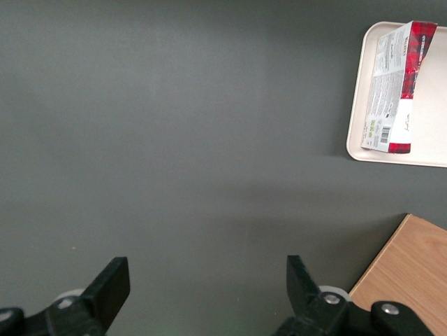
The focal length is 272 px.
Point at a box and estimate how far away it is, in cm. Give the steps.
Location: (395, 87)
Edges: (382, 151), (409, 23)
Size in the image = sqrt((409 - 382)^2 + (151 - 23)^2) = 131 px
Actual size: about 20.8 cm
Depth = focal length * actual size / size in the image = 272 * 20.8 / 131 = 43.2 cm
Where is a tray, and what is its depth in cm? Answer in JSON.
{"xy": [357, 144], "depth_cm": 55.7}
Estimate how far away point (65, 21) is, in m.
0.51
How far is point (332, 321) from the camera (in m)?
0.09
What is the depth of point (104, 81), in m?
0.53
